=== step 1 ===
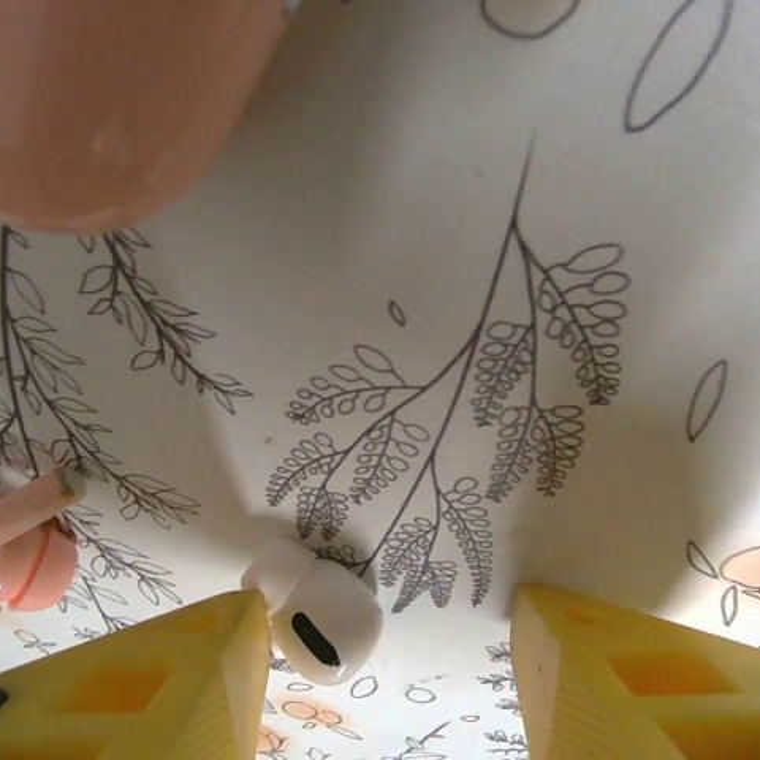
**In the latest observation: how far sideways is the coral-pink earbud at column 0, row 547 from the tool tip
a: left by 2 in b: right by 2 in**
a

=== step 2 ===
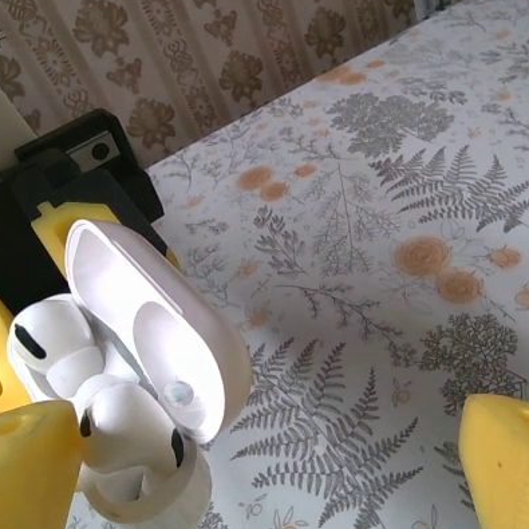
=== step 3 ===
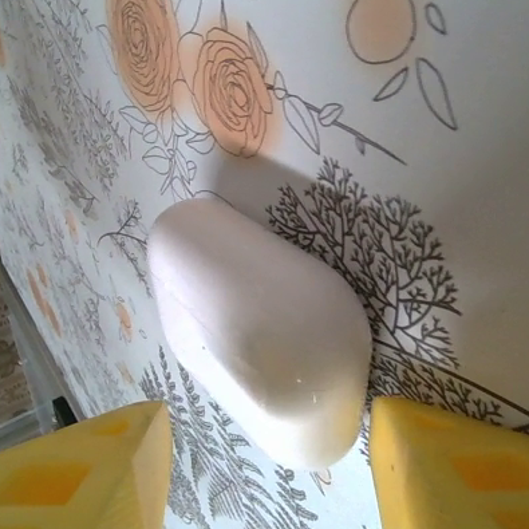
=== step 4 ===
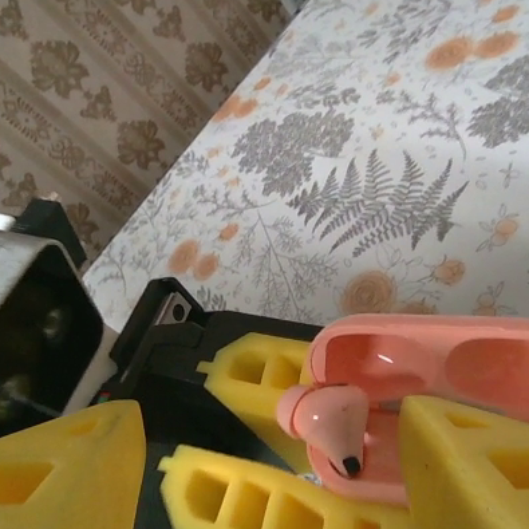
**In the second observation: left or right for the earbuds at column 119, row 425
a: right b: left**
b

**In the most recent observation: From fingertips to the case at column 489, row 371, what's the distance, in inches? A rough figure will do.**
2 in.

